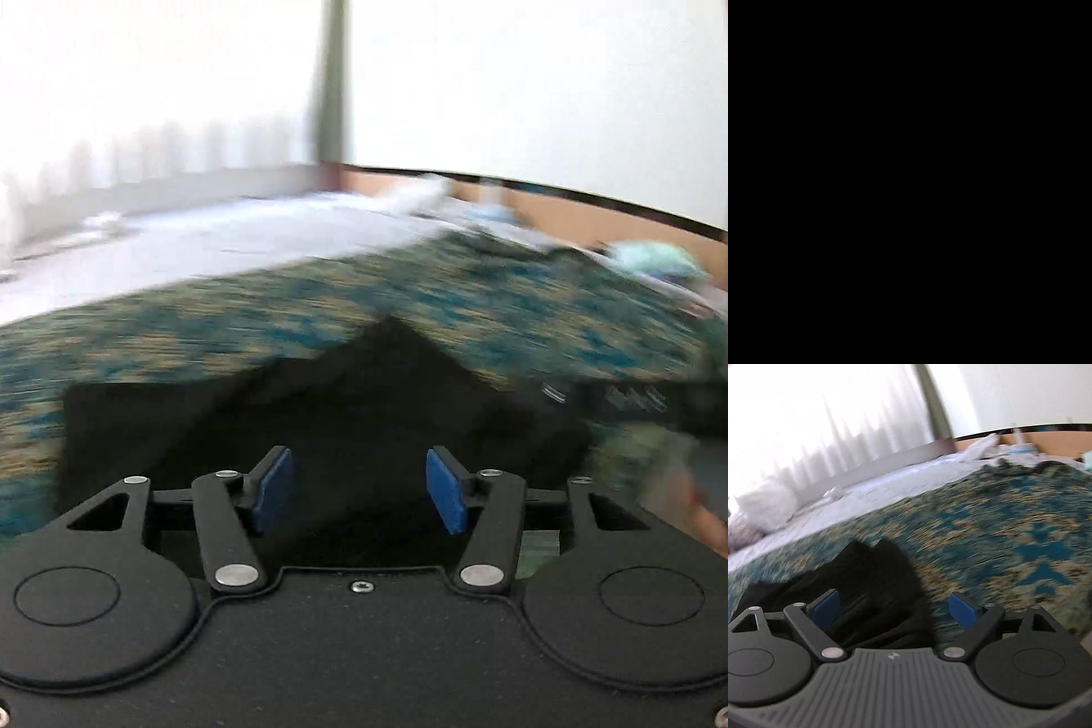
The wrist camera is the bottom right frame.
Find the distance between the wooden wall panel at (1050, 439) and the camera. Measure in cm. Estimated at 68.1 centimetres.
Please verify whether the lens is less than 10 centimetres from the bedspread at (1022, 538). Nope.
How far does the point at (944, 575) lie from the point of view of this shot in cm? The depth is 26.5 centimetres.
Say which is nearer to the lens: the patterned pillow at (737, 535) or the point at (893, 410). Closer: the patterned pillow at (737, 535)
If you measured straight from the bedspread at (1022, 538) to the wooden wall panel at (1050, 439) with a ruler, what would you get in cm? Approximately 77.2 centimetres.
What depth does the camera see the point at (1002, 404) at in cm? The depth is 84.6 centimetres.
